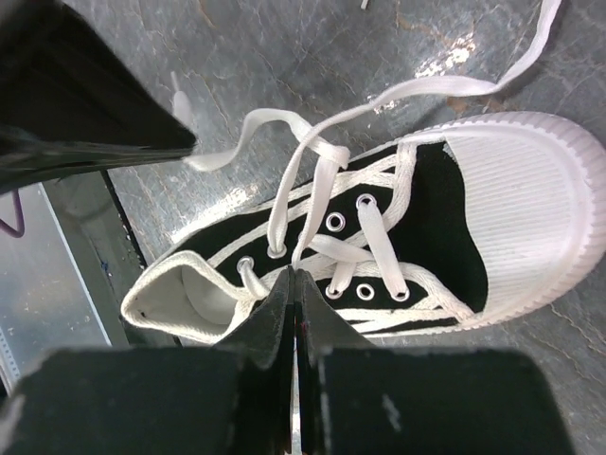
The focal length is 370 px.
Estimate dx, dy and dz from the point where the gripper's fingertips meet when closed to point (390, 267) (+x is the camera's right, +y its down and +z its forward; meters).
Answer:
(0.040, -0.004, 0.009)

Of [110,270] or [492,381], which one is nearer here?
[492,381]

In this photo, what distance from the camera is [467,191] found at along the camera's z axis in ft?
0.481

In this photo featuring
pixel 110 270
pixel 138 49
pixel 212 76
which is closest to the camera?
pixel 212 76

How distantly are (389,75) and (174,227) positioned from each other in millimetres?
212

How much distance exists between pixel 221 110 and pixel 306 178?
8.3cm

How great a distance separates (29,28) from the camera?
0.434 ft

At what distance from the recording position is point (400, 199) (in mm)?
154

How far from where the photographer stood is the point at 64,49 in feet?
0.498

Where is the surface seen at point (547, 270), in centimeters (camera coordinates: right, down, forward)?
(9.3, 1.6, 13.9)

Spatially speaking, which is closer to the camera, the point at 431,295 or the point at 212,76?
the point at 431,295

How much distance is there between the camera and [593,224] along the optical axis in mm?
129

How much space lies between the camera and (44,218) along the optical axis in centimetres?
44.0

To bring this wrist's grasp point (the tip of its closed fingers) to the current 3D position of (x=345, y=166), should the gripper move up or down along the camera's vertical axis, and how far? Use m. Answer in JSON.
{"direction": "up", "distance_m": 0.048}

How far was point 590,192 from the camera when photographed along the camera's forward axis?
0.127m

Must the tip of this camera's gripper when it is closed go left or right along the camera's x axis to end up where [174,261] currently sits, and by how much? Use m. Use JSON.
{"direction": "left", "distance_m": 0.064}

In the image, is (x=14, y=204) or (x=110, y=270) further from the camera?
(x=14, y=204)

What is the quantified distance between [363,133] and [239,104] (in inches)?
3.64

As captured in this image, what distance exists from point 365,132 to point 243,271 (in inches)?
4.05

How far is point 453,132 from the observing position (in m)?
0.147

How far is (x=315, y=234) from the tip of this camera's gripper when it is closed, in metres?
0.024

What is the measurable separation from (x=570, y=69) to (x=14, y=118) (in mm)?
219

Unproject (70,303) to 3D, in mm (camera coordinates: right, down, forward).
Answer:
(-285, 93, 453)

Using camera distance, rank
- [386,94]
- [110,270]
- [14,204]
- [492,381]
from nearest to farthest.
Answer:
[492,381] → [386,94] → [110,270] → [14,204]

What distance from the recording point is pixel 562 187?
0.426 ft

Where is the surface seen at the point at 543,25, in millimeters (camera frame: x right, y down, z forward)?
(101, -85, 153)

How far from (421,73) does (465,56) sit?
0.021 m
